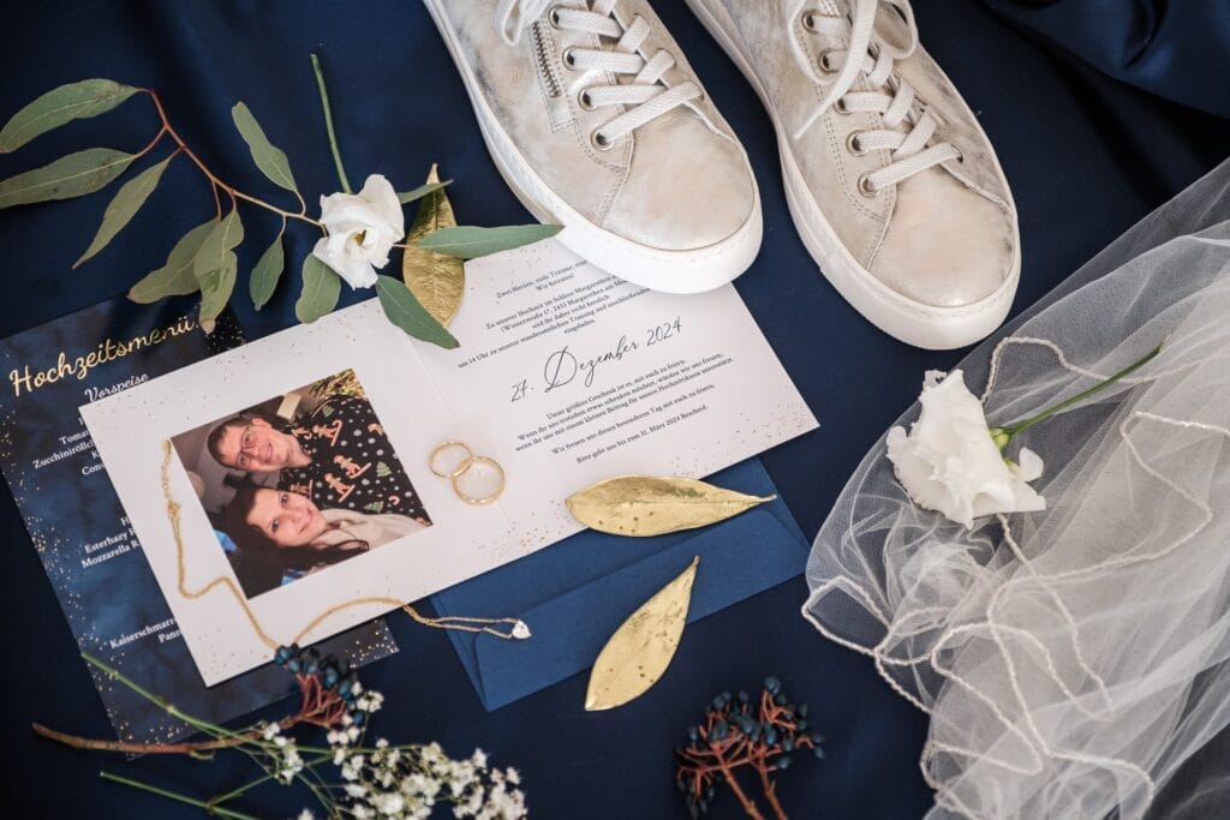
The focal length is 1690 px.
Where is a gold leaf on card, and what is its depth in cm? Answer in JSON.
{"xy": [656, 506], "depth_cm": 72.8}
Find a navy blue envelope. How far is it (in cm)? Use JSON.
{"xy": [616, 587], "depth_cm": 72.1}
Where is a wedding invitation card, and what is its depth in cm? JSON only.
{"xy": [376, 419], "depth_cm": 73.7}
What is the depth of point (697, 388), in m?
0.75
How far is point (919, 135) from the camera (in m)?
0.76
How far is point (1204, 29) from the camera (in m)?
0.75
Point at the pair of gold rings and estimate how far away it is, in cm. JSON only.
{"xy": [464, 470], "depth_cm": 72.8}
